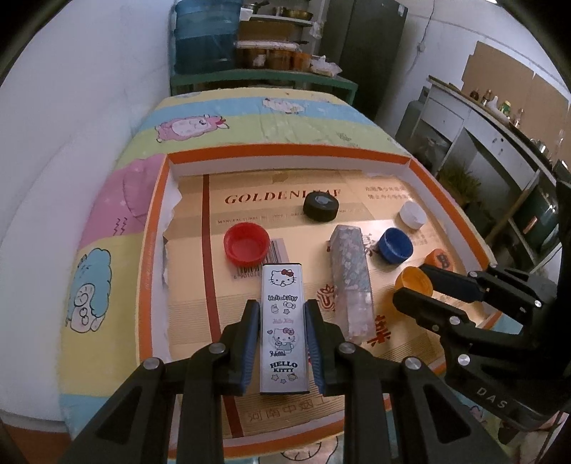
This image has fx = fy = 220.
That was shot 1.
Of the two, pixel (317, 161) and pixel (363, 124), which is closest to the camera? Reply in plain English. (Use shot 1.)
Should be pixel (317, 161).
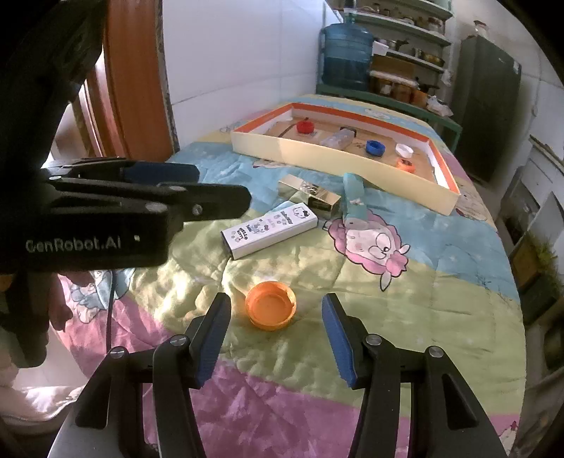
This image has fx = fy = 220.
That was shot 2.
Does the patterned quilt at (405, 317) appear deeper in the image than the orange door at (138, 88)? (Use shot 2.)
No
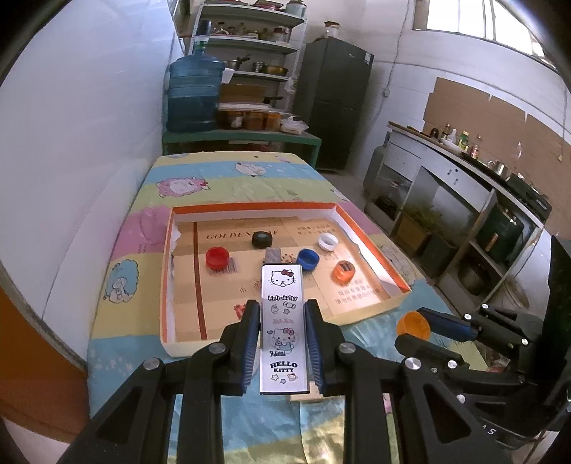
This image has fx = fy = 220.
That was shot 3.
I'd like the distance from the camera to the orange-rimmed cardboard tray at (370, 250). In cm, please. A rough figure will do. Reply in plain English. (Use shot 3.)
Estimated at 33 cm.
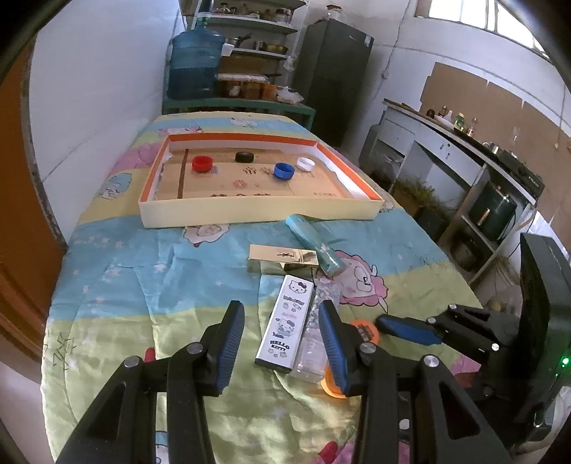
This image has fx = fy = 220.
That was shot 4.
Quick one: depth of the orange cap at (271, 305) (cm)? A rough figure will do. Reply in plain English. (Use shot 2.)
About 13 cm.
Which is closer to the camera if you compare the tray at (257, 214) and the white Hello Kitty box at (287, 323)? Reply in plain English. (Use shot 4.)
The white Hello Kitty box is nearer the lens.
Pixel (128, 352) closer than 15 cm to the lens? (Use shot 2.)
Yes
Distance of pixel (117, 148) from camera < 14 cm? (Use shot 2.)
No
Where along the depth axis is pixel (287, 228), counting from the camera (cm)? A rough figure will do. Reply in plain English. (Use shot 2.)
That's 17 cm.
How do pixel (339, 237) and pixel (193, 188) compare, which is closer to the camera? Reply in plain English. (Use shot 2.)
Pretty sure it's pixel (193, 188).
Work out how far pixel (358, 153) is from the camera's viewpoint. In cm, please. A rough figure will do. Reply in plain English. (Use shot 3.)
It's about 218 cm away.
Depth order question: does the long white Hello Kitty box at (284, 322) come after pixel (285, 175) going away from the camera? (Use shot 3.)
No
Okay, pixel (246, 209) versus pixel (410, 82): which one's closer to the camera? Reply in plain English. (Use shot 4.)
Pixel (246, 209) is in front.
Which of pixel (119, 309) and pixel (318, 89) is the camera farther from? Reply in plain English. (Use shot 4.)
Pixel (318, 89) sits farther back.
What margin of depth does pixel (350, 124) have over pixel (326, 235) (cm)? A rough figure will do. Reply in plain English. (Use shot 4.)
Depth difference is 187 cm.
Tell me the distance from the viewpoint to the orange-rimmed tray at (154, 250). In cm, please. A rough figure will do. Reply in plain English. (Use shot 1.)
Estimated at 13 cm.
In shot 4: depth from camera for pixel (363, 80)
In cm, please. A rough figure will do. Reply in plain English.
174 cm from the camera.
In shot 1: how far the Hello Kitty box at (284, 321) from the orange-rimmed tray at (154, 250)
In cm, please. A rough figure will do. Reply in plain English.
Just about 9 cm.
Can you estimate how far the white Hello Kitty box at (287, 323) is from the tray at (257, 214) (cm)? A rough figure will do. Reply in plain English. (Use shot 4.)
Straight line: 12 cm.
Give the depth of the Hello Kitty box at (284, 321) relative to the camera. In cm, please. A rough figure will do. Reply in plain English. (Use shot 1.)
Its depth is about 12 cm.
